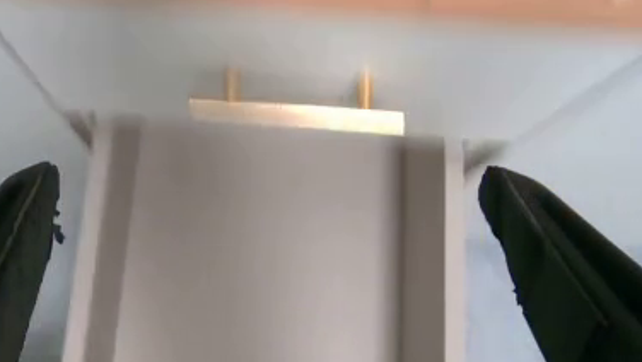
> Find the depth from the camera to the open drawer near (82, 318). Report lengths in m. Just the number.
0.500
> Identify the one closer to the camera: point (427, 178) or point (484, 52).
point (484, 52)
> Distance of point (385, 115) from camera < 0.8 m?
Yes
